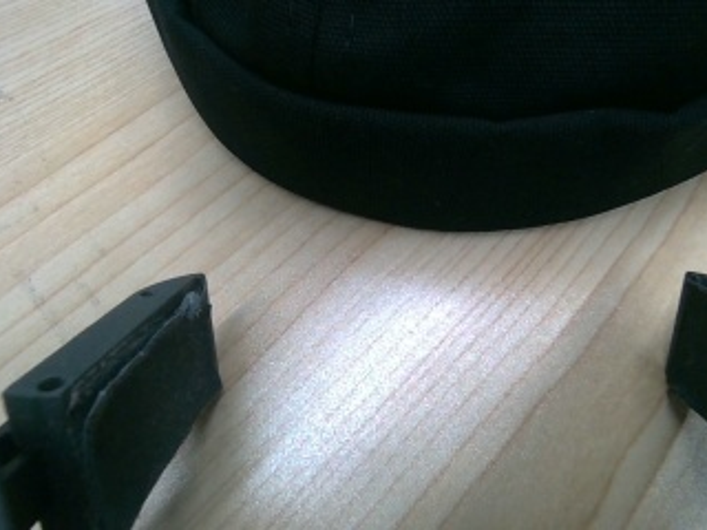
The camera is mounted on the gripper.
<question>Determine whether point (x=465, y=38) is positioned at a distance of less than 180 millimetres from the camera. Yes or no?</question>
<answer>Yes.</answer>
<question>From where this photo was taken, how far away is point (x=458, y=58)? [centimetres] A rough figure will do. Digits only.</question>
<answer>8</answer>
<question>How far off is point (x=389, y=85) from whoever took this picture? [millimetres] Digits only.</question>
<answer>88</answer>
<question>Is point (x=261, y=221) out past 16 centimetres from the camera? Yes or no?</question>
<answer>No.</answer>
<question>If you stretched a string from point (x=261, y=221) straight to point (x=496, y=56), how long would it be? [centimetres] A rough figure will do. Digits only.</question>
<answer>7</answer>
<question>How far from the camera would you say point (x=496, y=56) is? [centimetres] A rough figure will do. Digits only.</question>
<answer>8</answer>
